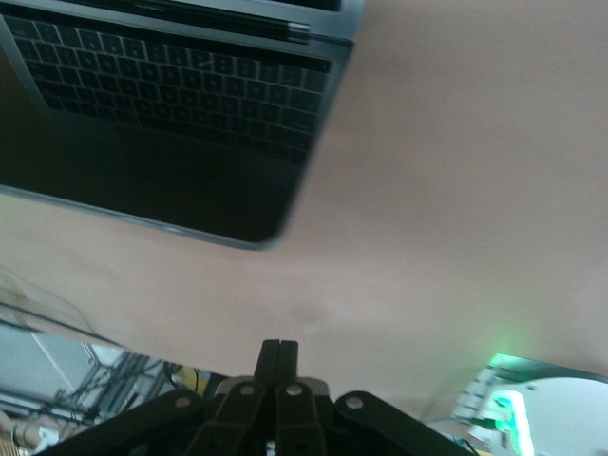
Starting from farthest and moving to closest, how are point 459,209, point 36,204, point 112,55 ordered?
point 36,204
point 459,209
point 112,55

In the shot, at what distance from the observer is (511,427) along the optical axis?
471 mm

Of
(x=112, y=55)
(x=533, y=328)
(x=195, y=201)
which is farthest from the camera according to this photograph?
(x=533, y=328)

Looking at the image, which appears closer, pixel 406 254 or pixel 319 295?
pixel 406 254

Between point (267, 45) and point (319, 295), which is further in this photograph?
point (319, 295)

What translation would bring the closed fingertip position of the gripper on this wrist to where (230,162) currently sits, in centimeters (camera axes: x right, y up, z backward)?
(-2.9, 9.5, -2.9)

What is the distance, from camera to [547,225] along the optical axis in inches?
12.84

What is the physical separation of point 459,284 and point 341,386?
30.1 centimetres

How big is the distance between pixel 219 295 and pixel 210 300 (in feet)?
0.072

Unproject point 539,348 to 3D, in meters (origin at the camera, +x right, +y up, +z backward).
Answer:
(0.279, -0.143, -0.437)

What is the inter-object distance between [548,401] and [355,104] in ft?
1.399

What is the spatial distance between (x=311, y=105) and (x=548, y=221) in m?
0.232

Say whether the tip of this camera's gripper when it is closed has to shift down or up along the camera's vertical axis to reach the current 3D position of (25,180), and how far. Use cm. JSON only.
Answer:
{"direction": "up", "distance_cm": 7.6}

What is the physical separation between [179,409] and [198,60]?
10.06 inches

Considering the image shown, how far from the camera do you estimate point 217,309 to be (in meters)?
0.521

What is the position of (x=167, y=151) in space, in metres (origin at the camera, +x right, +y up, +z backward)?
(-0.076, 0.043, -0.202)

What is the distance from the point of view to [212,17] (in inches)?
10.19

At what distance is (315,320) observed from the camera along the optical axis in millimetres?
490

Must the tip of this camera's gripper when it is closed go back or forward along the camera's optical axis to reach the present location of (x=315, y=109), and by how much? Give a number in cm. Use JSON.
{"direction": "forward", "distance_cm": 12.1}

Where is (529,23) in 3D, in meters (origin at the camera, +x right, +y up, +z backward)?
(0.143, 0.132, -0.233)

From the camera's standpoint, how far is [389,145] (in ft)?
1.006

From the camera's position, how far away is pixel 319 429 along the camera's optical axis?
92mm

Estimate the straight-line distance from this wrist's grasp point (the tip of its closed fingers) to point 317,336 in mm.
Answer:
364

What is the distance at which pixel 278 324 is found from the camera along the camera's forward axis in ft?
1.691

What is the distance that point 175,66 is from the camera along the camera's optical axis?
286 mm

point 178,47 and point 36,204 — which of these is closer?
point 178,47

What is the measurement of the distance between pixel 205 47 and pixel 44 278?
1.611 ft
